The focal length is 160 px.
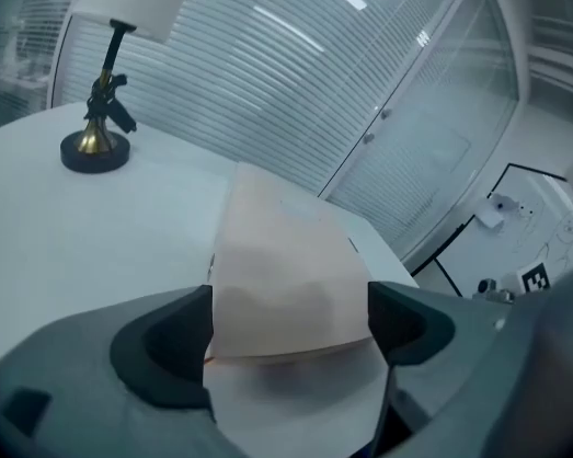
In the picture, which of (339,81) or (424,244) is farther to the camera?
(424,244)

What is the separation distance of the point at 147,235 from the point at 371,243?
618mm

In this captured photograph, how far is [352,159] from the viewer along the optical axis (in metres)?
0.52

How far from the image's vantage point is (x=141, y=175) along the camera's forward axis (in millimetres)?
233

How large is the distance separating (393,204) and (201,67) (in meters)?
0.95

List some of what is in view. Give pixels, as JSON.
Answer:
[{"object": "folder", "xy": [287, 278]}]

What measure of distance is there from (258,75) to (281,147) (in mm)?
222

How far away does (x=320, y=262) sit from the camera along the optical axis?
21.1 centimetres

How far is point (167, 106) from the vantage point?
330mm

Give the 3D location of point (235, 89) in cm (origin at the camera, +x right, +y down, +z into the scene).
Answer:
(-14.4, -36.8, 34.0)

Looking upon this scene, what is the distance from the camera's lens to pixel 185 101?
1.093 feet

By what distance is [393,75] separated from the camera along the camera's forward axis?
342 mm

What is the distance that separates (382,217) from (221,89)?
882 mm

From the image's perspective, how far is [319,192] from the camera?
0.61 metres

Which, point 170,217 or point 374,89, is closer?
point 170,217

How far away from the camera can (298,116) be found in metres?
0.42

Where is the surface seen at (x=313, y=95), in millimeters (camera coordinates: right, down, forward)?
(77, -384, 384)

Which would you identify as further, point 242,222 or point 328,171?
point 328,171
